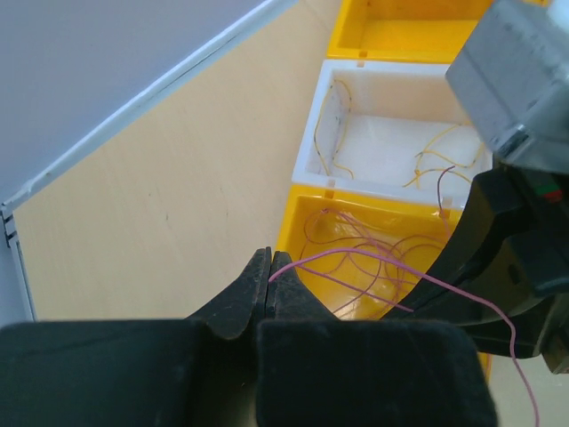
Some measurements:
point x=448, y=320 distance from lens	159 millimetres
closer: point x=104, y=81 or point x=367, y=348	point x=367, y=348
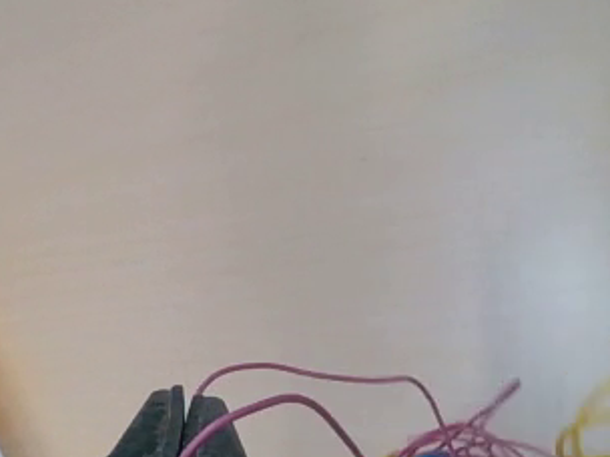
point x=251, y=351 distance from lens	322 millimetres
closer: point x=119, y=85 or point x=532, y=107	point x=532, y=107
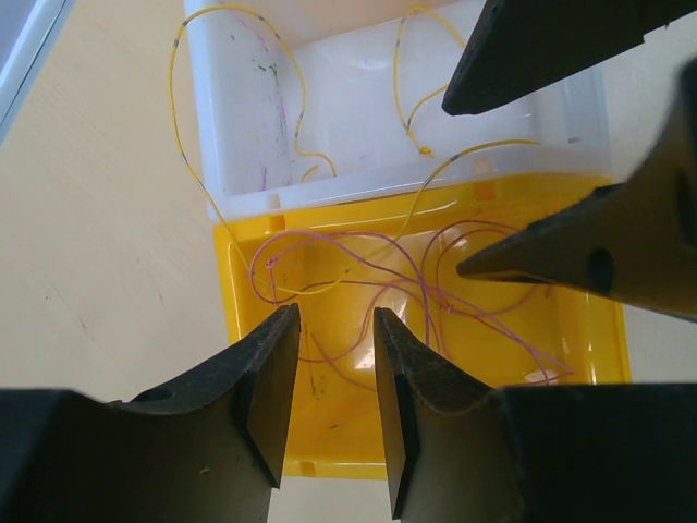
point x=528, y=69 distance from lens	125 millimetres
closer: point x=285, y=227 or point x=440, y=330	point x=285, y=227
